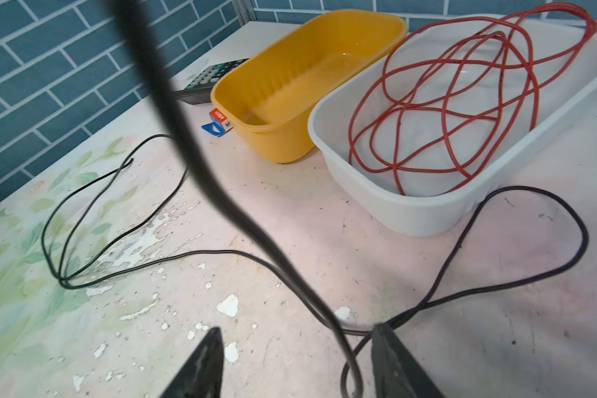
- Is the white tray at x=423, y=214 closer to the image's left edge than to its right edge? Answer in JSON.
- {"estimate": "no"}
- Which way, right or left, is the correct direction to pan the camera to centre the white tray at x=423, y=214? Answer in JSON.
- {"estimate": "right"}
